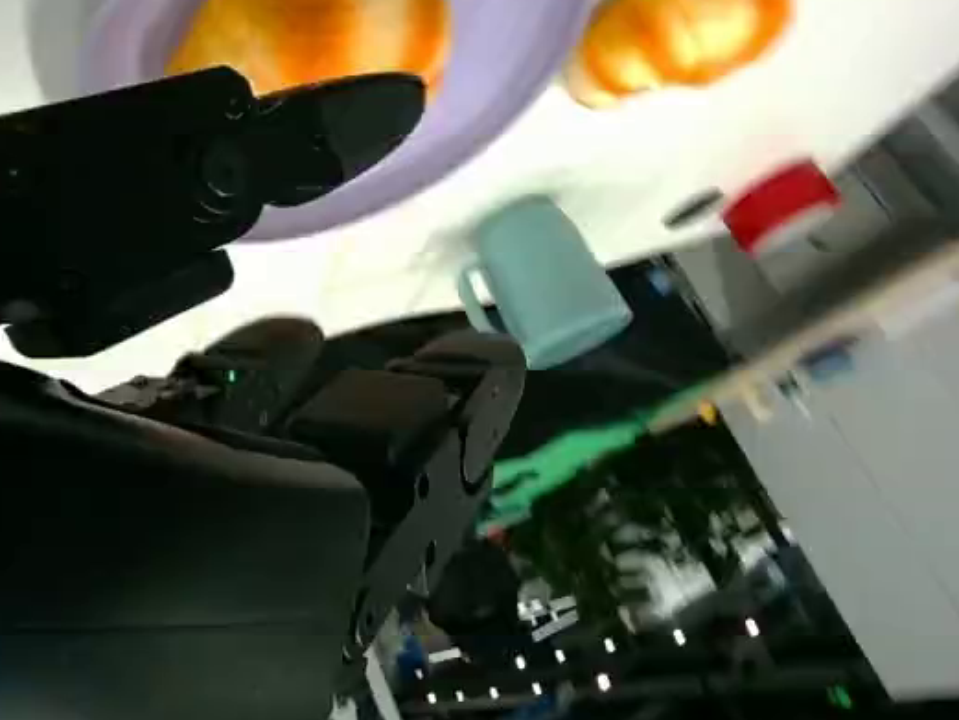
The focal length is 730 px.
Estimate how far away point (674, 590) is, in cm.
393.6
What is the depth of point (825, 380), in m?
2.15
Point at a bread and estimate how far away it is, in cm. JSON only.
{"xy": [324, 6], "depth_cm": 20.5}
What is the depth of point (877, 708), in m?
3.52
